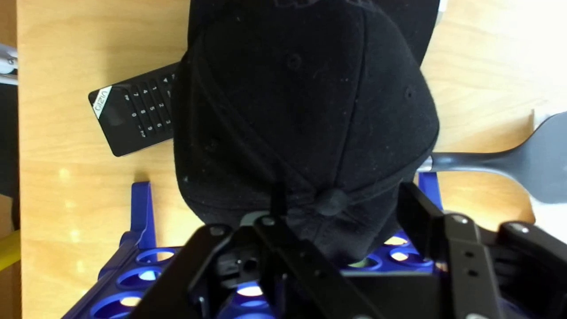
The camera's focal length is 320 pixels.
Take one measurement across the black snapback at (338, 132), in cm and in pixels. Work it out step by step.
Physical size ≈ 15.8 cm
Edge pixels: (174, 132), (438, 132)
Size in the image = 438 − 174 = 264 px
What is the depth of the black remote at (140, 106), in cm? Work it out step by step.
Physical size ≈ 5.4 cm
Edge pixels: (131, 78), (154, 144)
Size in the image = √((154 − 131)² + (144 − 78)²) = 70 px
Depth = focal length × physical size / size in the image = 320 × 5.4 / 70 = 24.7 cm
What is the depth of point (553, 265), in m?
0.10
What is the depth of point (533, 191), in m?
0.28
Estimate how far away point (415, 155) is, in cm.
17.2
